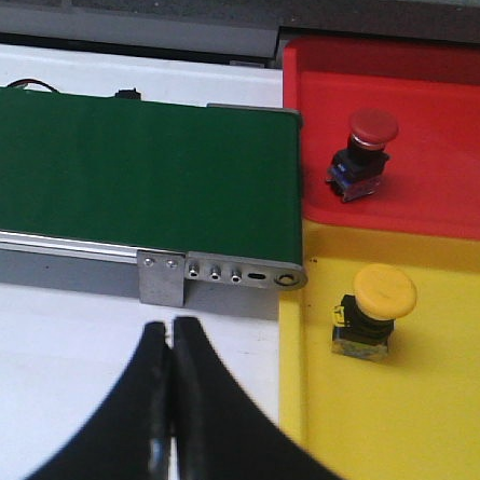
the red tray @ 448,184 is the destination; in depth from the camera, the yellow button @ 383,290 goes farther
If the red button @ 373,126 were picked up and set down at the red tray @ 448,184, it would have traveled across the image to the right.
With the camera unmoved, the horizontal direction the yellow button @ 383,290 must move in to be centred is left.
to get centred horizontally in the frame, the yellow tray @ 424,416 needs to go left.
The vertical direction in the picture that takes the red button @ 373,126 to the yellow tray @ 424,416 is down.
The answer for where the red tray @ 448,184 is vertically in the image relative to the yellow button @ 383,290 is up.
